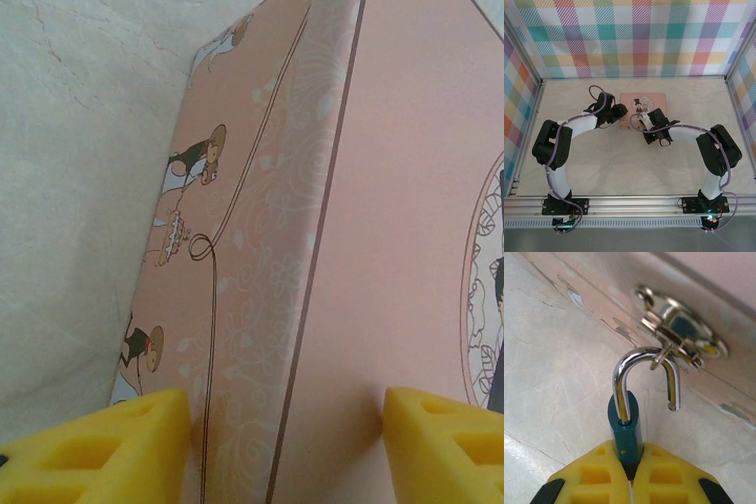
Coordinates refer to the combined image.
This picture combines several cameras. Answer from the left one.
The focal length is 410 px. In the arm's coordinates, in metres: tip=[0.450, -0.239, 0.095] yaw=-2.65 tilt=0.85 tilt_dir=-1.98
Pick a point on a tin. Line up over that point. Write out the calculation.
Tin: at (403, 210)
Where the gripper would land: (285, 409)
Gap right in the image ≈ 0.025 m
Gap up in the image ≈ 0.046 m
Image right, in the arm's axes = (cos(yaw), sin(yaw)) = (cos(-2.65), sin(-2.65)) = (-0.882, -0.472)
Image up, in the arm's axes = (-sin(yaw), cos(yaw)) = (0.472, -0.882)
Move = gap right · image right + gap up · image up = 0.025 · (-0.882, -0.472) + 0.046 · (0.472, -0.882) = (0.000, -0.052) m
New position = tip + move = (0.450, -0.239) + (0.000, -0.052) = (0.450, -0.291) m
Distance to move = √(0.000² + (-0.052)²) = 0.052 m
Already lined up (within 0.02 m)? 0.052 ≥ 0.02, so no
